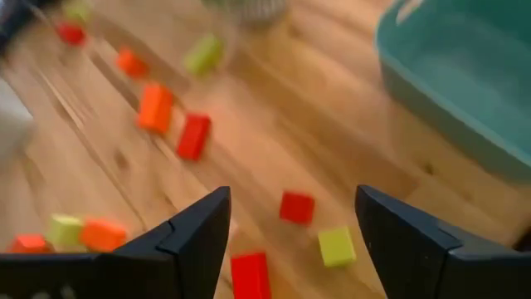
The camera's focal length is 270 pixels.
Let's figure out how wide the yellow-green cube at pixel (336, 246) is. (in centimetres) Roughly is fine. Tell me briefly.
3 cm wide.
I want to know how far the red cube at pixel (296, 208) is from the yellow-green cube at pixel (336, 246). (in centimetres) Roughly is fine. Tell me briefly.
Best guess: 5 cm.
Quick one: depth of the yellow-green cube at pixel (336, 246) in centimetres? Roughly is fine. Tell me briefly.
Looks like 25 cm.
